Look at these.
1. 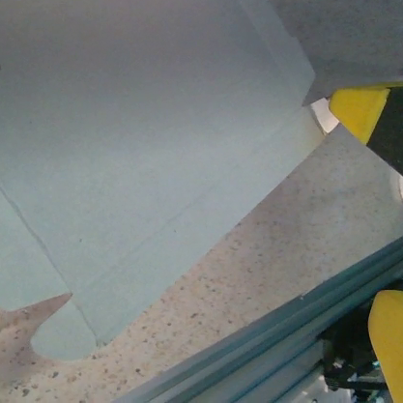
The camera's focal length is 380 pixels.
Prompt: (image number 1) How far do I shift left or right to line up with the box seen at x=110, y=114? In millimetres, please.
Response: Left: 40 millimetres

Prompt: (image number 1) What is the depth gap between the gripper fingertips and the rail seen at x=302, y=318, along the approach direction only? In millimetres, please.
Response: 200 millimetres

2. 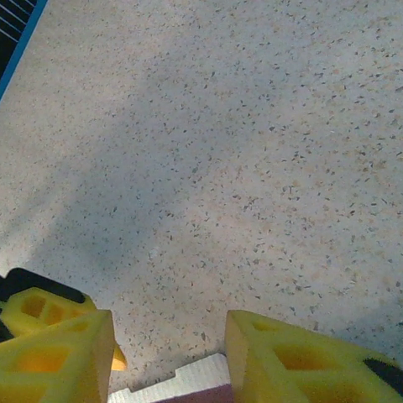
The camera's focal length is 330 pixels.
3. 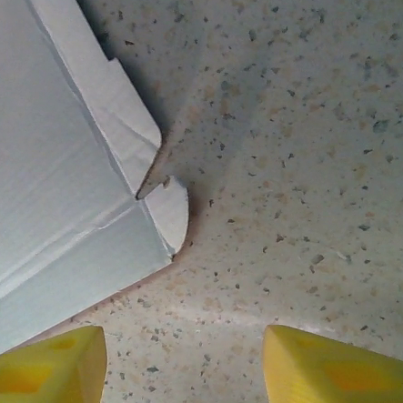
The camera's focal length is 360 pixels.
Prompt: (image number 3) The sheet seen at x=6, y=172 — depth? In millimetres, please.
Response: 171 millimetres

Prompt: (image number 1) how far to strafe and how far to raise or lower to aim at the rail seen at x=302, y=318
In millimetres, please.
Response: Right: 121 millimetres; down: 228 millimetres

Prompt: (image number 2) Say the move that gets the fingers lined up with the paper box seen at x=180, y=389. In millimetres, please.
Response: Right: 8 millimetres; down: 124 millimetres

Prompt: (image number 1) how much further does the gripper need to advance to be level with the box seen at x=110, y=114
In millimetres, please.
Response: 130 millimetres

